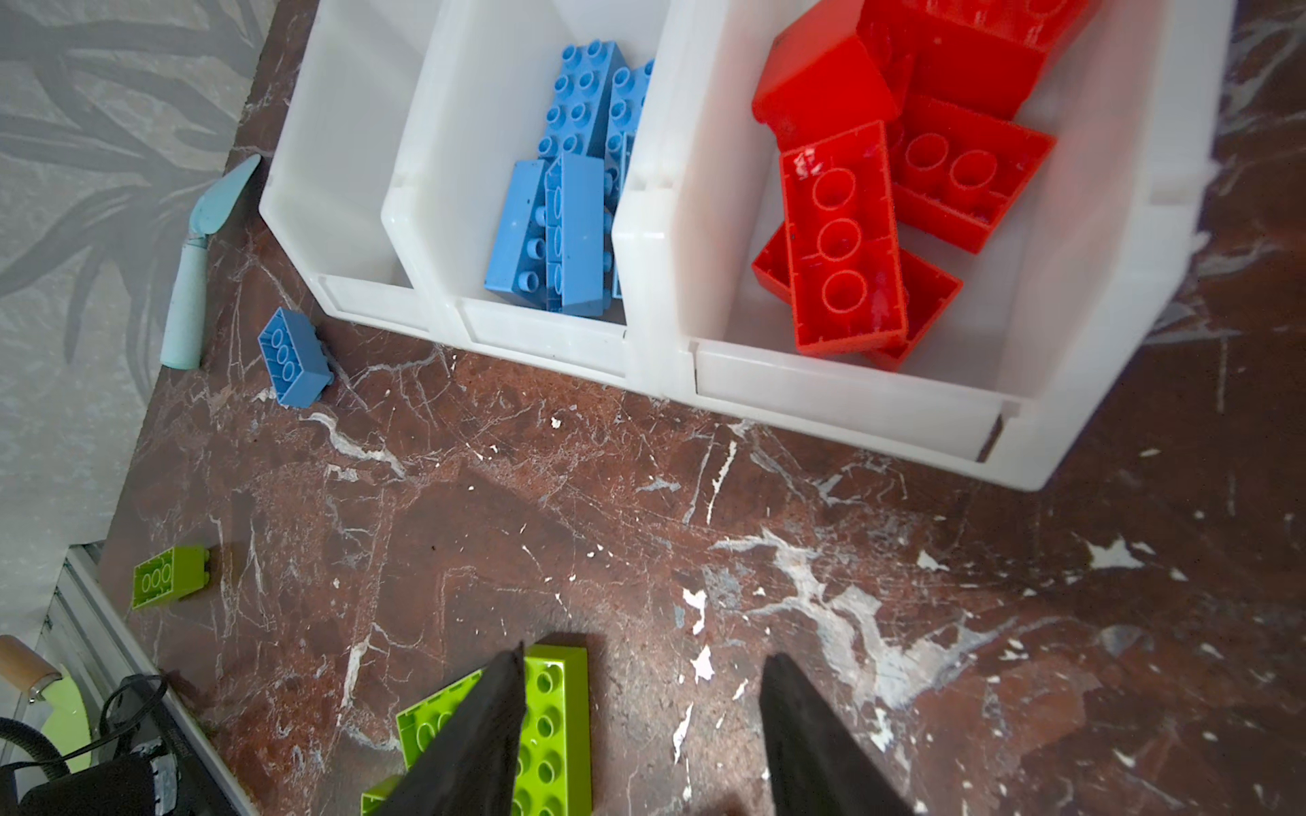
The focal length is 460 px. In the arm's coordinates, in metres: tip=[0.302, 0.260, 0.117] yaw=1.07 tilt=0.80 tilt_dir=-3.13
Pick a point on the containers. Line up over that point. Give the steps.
Containers: pixel (647, 211)
Where the gripper would land: (750, 594)
Gap right in the image ≈ -0.006 m
Gap up in the image ≈ 0.115 m
Image right, in the arm's axes = (cos(yaw), sin(yaw)) = (cos(1.07), sin(1.07)) = (0.480, 0.877)
Image up, in the arm's axes = (-sin(yaw), cos(yaw)) = (-0.877, 0.480)
Move = gap right × image right + gap up × image up = -0.006 × (0.480, 0.877) + 0.115 × (-0.877, 0.480) = (-0.104, 0.050) m
New position = tip + move = (0.302, 0.260) + (-0.104, 0.050) = (0.198, 0.310) m
Distance to move = √((-0.104)² + 0.050²) = 0.115 m
Lined up before moving (within 0.02 m)? 0.115 ≥ 0.02, so no
